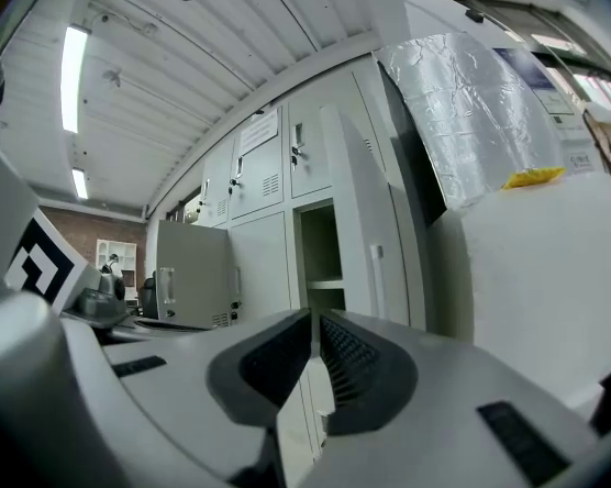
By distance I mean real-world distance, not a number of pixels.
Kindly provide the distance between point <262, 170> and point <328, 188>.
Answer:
28.0 cm
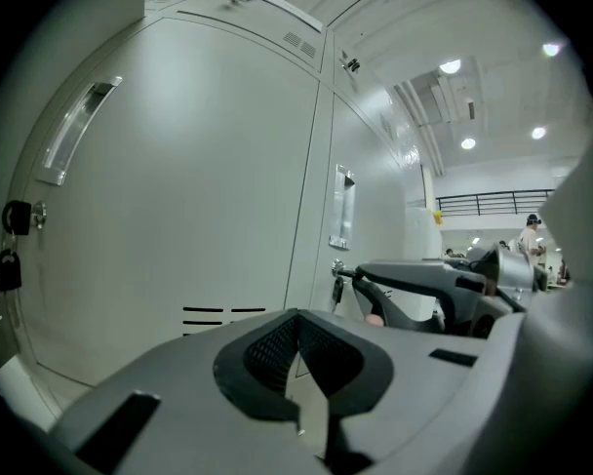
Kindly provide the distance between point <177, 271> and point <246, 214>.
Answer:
6.6 cm
